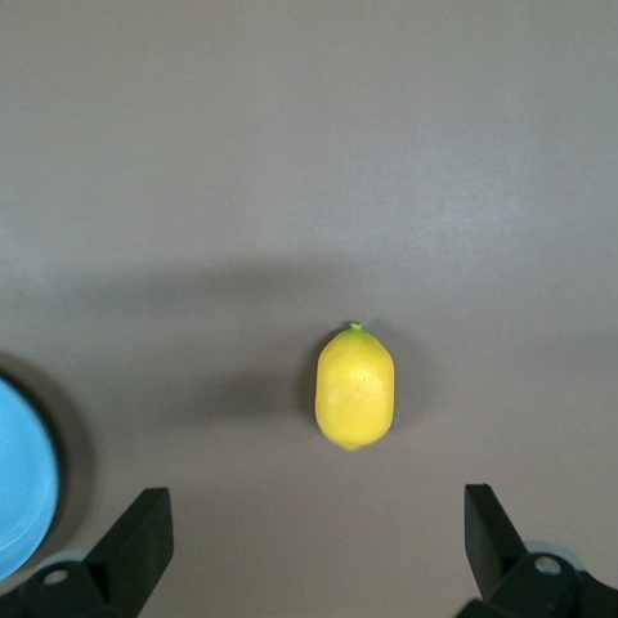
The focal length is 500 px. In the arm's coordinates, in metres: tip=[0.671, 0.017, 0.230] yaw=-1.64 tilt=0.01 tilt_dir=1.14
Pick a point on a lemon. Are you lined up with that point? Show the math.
Lemon: at (355, 367)
Spot straight below the gripper: (336, 365)
Gap right in the picture ≈ 0.013 m
Gap up in the picture ≈ 0.000 m
Picture right, in the arm's axes = (cos(yaw), sin(yaw)) = (cos(-1.64), sin(-1.64)) = (-0.069, -0.998)
Picture up, in the arm's axes = (-sin(yaw), cos(yaw)) = (0.998, -0.069)
Move = gap right × picture right + gap up × picture up = 0.013 × (-0.069, -0.998) + 0.000 × (0.998, -0.069) = (-0.001, -0.013) m
Goal = tip + move = (0.671, 0.017) + (-0.001, -0.013) = (0.670, 0.004) m
Length of the move = √((-0.001)² + (-0.013)²) = 0.013 m
Lined up (within 0.02 m)? 0.013 < 0.02, so yes
